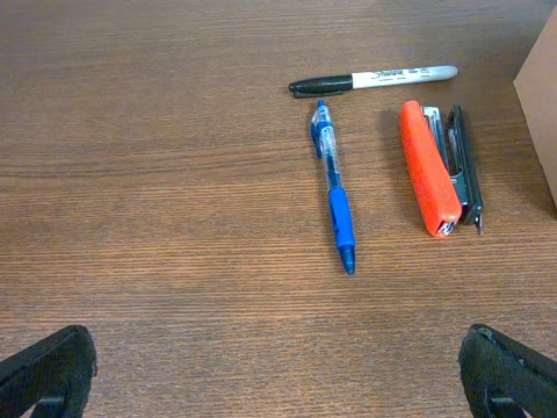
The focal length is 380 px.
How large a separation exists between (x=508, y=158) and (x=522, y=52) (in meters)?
0.13

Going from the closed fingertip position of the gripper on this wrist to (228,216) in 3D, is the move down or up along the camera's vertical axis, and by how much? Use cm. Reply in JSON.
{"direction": "up", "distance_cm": 2.9}

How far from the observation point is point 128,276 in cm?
22.7

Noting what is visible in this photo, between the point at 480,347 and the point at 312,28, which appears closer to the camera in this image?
the point at 480,347

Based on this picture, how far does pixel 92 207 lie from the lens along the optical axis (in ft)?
0.85

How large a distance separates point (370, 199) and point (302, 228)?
5.0 centimetres

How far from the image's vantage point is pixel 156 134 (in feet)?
0.97

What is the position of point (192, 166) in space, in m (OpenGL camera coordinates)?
(-0.062, 0.031, -0.273)

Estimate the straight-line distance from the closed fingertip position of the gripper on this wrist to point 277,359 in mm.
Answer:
109

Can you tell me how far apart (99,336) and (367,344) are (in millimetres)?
146

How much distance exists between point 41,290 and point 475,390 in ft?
0.77

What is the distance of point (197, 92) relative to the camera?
0.32 metres

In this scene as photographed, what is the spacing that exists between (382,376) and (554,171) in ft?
0.56

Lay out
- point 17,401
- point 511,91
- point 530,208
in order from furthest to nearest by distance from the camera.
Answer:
1. point 511,91
2. point 530,208
3. point 17,401

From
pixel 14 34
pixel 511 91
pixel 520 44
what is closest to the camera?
pixel 511 91

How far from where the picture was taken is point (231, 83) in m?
0.32

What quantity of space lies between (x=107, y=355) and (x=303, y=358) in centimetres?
10.5

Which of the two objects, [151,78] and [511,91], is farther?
[151,78]

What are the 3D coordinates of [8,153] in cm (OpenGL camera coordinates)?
(-21.1, 4.3, -29.4)

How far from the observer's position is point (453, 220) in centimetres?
21.3

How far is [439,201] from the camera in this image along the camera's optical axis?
218 millimetres

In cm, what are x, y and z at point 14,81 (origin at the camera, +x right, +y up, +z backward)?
(-24.4, 11.7, -34.7)

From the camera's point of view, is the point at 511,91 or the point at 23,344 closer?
the point at 23,344

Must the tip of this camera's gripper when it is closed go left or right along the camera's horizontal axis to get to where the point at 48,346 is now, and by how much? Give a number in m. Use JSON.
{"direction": "left", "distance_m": 0.049}

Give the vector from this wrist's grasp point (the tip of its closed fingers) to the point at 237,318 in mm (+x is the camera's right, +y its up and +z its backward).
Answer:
(-23, -27, -113)

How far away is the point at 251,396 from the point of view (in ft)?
0.61

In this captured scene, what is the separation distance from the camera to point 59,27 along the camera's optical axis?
0.40 metres
